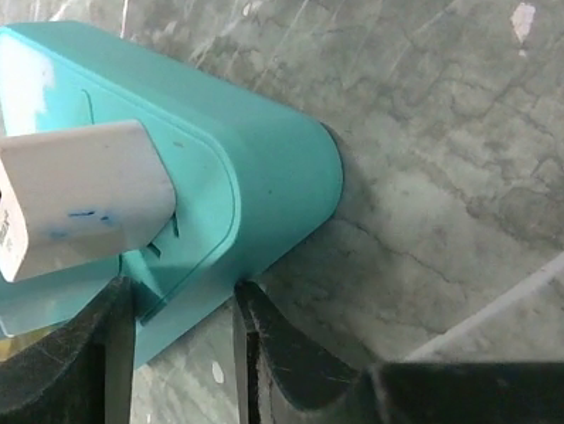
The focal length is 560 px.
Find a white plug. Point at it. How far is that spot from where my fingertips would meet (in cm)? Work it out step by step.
Where the fingertips would meet: at (200, 286), depth ≈ 14.9 cm
White plug: at (74, 197), depth ≈ 11.2 cm
Ahead = object depth - fingertip depth = 11.2 - 14.9 = -3.7 cm
Right of the fingertips ≈ -2.5 cm
Down from the fingertips ≈ -2.2 cm
Straight-line distance = √(ahead² + right² + down²) = √((-3.7)² + (-2.5)² + (-2.2)²) = 5.0 cm
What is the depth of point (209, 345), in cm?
18.3
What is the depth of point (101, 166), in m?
0.118
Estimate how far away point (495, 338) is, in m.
0.096
